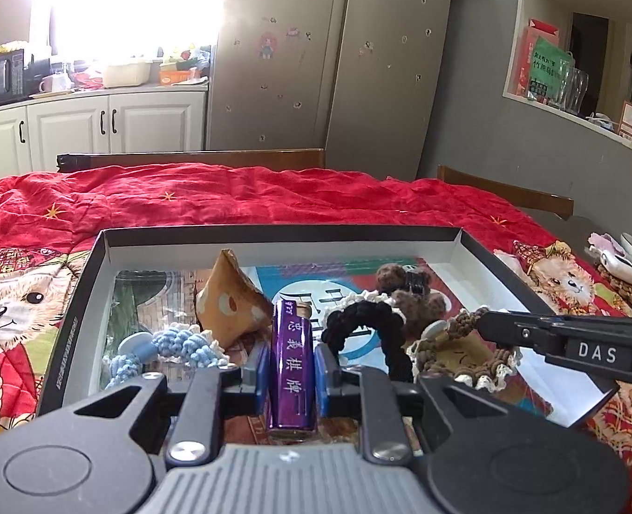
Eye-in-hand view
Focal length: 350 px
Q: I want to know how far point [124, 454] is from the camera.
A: 5.2 cm
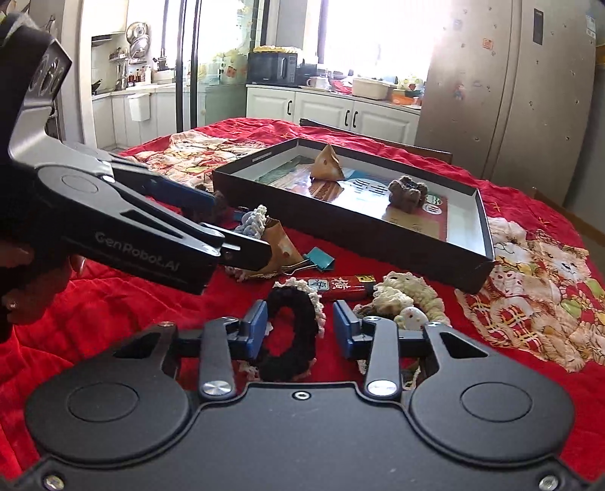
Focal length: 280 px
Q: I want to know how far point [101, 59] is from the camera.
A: 255.8 cm
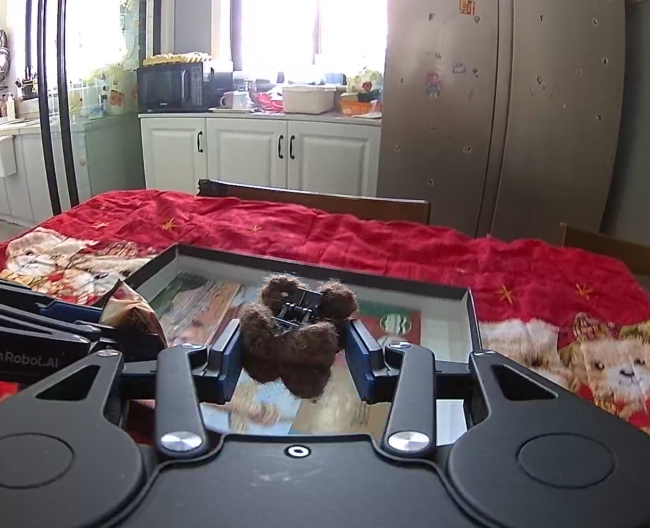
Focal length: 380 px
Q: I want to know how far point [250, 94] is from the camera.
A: 187.6 cm
